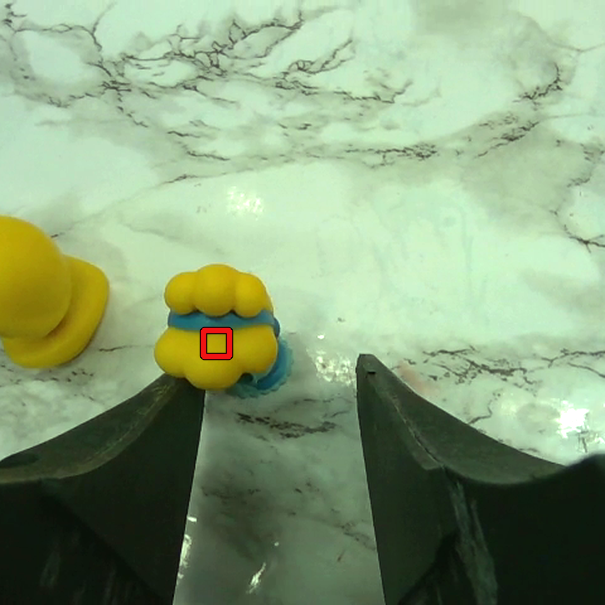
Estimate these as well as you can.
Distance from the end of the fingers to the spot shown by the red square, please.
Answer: 3.5 centimetres
